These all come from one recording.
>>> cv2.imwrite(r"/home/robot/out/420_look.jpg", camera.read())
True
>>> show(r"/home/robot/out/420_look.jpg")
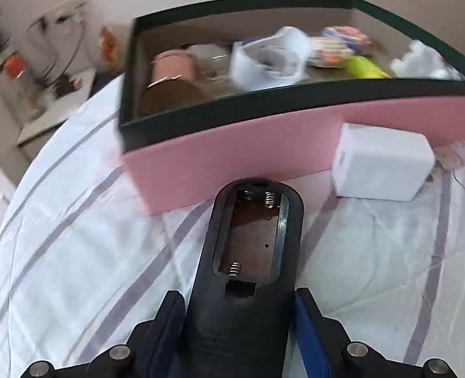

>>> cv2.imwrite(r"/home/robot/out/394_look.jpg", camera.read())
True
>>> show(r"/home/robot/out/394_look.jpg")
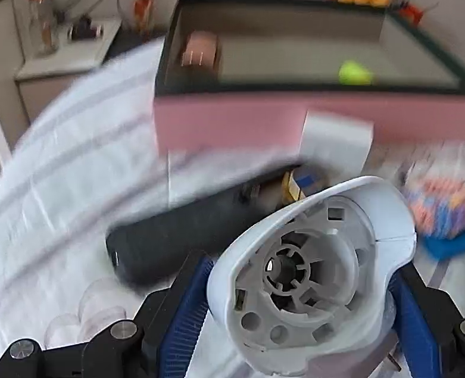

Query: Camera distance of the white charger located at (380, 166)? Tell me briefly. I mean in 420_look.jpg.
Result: About 12.6cm from the camera.
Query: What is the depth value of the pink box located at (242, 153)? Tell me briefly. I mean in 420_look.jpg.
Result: Around 13.6cm.
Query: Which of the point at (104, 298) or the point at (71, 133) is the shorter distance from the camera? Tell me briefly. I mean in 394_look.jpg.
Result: The closer one is the point at (104, 298).
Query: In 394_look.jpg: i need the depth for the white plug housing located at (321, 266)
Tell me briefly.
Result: Close to 10.7cm.
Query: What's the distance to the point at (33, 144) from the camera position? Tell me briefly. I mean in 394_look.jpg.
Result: I'd estimate 28.0cm.
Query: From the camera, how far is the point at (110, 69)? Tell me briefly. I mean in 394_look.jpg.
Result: Somewhere near 37.3cm.
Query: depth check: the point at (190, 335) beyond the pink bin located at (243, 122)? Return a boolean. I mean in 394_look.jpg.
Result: False
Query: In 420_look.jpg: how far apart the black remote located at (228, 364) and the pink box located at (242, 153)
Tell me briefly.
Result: That's roughly 9.3cm.
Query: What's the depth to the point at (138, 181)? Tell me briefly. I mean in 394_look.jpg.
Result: Roughly 25.0cm.
